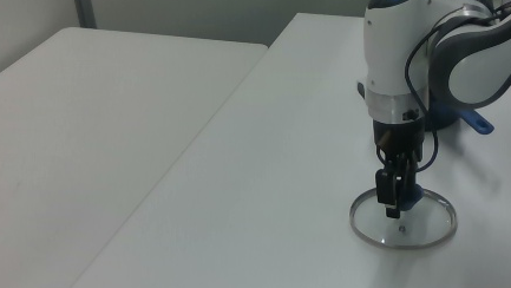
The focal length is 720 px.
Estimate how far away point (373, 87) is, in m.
1.01
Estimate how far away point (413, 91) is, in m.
0.99
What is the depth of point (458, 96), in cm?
89.4
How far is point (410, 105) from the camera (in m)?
1.00
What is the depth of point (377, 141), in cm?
107.4
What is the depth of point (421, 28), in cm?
94.9
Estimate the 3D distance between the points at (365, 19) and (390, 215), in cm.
31.4
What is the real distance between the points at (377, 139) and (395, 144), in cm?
3.3
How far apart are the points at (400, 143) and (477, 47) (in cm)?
21.4
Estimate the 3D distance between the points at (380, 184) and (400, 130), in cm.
8.7
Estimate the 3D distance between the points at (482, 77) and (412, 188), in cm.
32.9
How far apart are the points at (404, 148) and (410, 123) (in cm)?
3.7
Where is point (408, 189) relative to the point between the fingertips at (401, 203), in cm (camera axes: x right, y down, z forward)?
1.6, -2.3, 2.1
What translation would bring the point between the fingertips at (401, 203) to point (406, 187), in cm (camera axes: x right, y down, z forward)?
1.2, -2.7, 2.0
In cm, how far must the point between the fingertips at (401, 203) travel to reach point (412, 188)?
3.6
